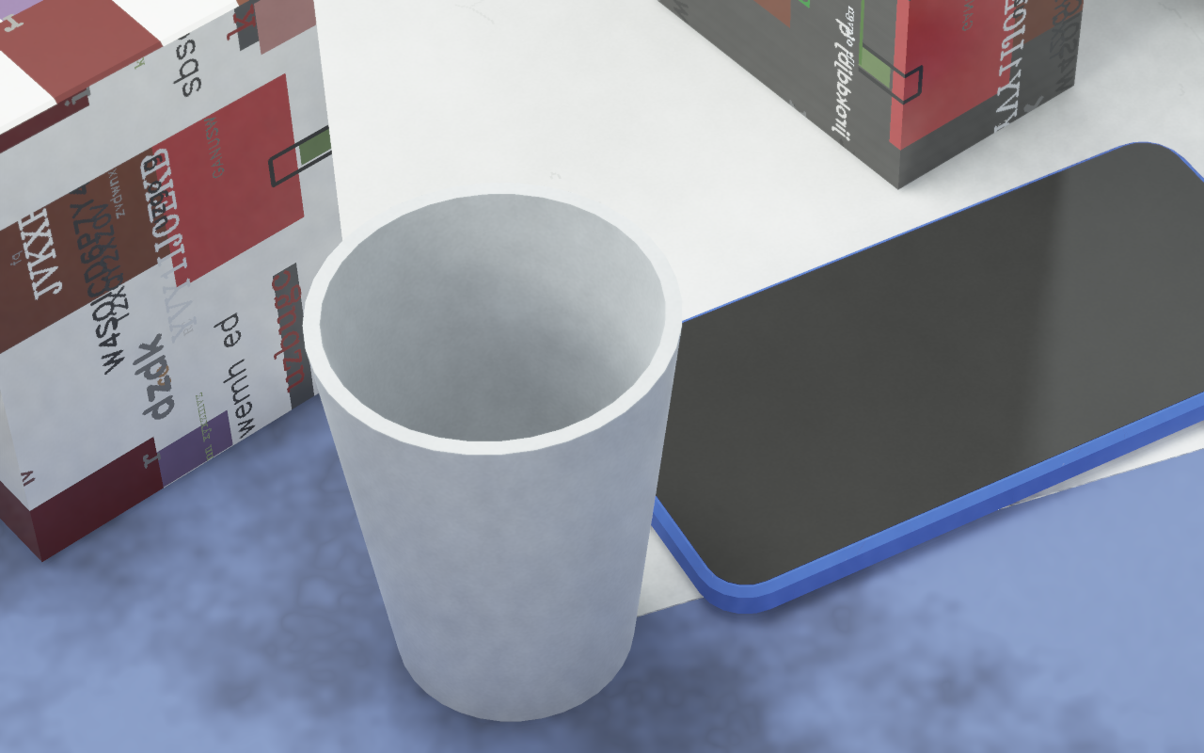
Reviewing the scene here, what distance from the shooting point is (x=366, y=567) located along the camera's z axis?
0.634 metres

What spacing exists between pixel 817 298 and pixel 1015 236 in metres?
0.047

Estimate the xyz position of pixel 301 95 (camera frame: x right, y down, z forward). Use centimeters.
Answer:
(-5.8, -5.5, 60.9)

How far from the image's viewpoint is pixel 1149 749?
598 millimetres

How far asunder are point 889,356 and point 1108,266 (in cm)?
5.5

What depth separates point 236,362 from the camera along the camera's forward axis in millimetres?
642

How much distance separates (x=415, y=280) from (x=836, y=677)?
0.375ft

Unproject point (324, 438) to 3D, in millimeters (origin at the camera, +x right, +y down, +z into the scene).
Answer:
(-58, 13, 659)

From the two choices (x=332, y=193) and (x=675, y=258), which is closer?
(x=332, y=193)

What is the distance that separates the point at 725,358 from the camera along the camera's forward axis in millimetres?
660

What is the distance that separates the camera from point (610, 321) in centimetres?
58.7

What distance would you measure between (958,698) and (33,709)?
0.180 meters

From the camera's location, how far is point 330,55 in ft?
2.434

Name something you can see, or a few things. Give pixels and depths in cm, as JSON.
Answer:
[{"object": "cup", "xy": [500, 360], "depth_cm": 60.4}]

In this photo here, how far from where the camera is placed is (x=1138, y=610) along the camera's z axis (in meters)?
0.622

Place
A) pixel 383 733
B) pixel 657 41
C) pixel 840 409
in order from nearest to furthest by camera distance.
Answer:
1. pixel 383 733
2. pixel 840 409
3. pixel 657 41

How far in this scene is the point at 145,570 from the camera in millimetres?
635

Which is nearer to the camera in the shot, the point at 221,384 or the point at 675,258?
the point at 221,384
